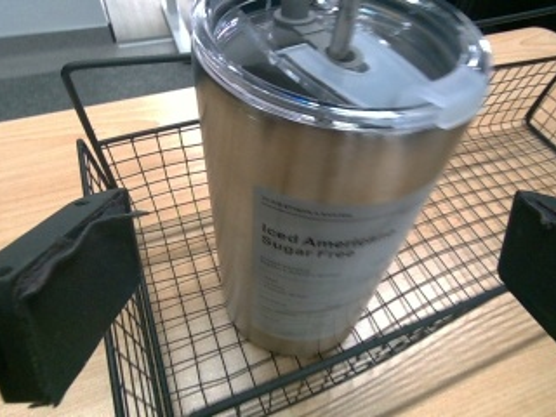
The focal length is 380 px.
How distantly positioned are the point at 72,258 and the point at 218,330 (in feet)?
0.530

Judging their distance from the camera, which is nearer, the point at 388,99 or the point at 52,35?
the point at 388,99

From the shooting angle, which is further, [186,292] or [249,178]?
[186,292]

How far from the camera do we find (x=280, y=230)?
117 mm

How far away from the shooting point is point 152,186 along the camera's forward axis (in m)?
0.282

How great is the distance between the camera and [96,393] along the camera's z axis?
0.650ft

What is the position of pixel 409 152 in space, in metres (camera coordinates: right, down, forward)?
(0.032, -0.014, 0.090)

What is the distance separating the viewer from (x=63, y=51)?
1.490 metres

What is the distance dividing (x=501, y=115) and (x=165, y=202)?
1.050 feet

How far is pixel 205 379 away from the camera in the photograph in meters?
0.203

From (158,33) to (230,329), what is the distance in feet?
5.500

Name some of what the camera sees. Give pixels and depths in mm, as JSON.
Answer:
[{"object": "steel tumbler", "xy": [336, 174], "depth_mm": 94}]

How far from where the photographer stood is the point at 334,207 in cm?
10.4

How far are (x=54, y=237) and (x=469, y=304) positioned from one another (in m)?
0.144

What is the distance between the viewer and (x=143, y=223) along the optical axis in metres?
0.263

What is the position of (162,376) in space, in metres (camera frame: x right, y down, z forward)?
(-0.060, 0.088, 0.199)

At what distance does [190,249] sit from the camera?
25.1 cm
